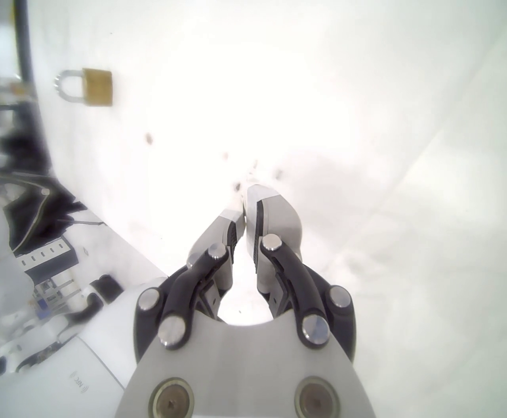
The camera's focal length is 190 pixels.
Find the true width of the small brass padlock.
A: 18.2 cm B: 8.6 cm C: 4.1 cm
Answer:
C: 4.1 cm
